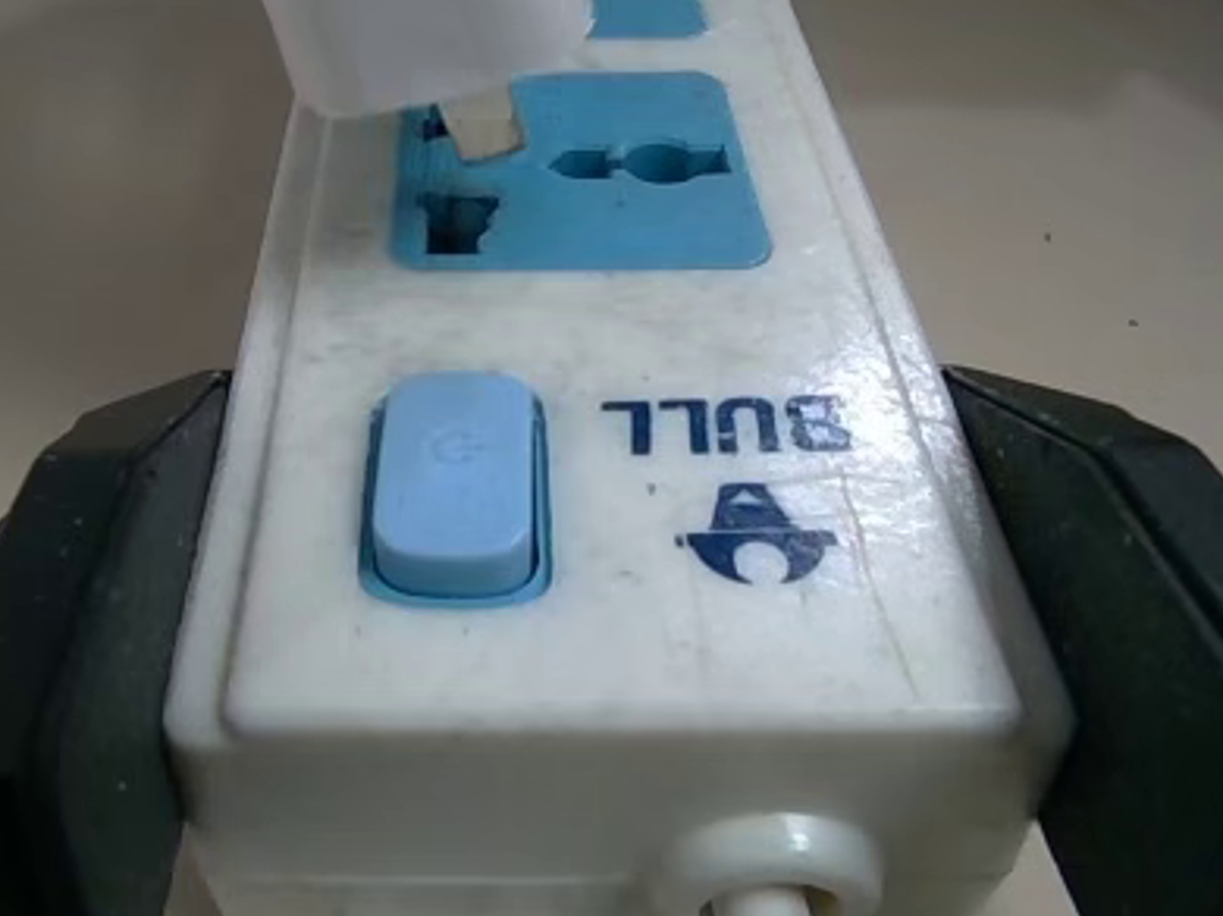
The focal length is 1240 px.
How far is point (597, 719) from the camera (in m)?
0.07
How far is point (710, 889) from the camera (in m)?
0.08
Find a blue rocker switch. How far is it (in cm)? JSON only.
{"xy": [453, 484], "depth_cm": 8.4}
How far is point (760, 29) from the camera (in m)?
0.14
